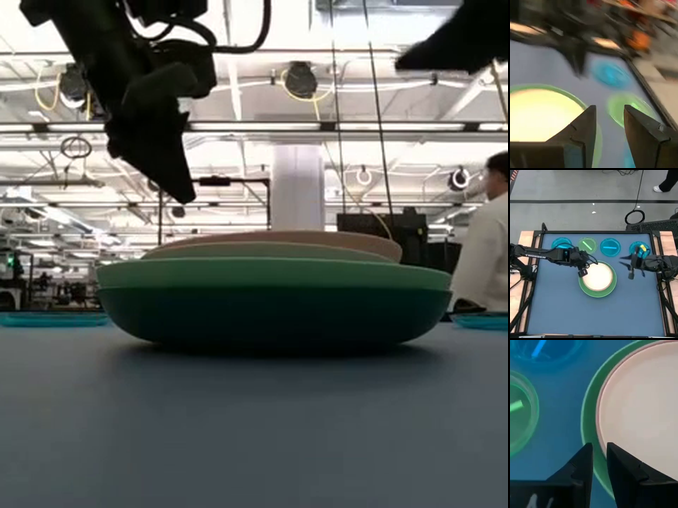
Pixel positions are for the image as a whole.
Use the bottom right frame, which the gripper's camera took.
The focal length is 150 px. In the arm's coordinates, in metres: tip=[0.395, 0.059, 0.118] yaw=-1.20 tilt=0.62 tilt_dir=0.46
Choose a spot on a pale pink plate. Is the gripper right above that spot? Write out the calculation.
Pale pink plate: pixel (668, 410)
Going straight down, the gripper lands at: (597, 458)
Error right in the image ≈ 0.092 m
Error up in the image ≈ 0.059 m
Image right, in the arm's axes = (cos(yaw), sin(yaw)) = (cos(-1.20), sin(-1.20)) = (0.362, -0.932)
Image up, in the arm's axes = (-sin(yaw), cos(yaw)) = (0.932, 0.362)
Move = error right × image right + error up × image up = 0.092 × (0.362, -0.932) + 0.059 × (0.932, 0.362) = (0.088, -0.064) m
New position = tip + move = (0.395, 0.059) + (0.088, -0.064) = (0.483, -0.005) m
Distance to move = √(0.088² + (-0.064)²) = 0.109 m
Lined up (within 0.02 m)? 0.109 ≥ 0.02, so no
